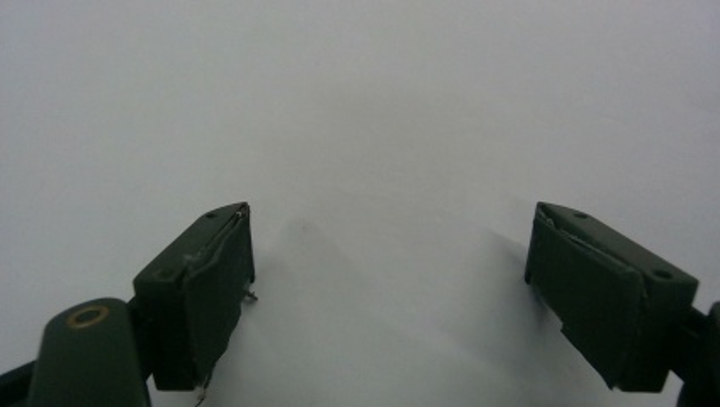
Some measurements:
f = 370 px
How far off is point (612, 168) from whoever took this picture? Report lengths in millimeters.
Approx. 126 millimeters

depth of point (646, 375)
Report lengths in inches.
Approx. 2.4 inches

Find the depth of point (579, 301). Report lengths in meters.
Approx. 0.072 meters

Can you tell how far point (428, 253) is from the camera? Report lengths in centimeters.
Approx. 11.0 centimeters

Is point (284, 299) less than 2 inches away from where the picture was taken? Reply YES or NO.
NO

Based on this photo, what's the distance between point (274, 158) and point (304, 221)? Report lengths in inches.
Approx. 1.1 inches

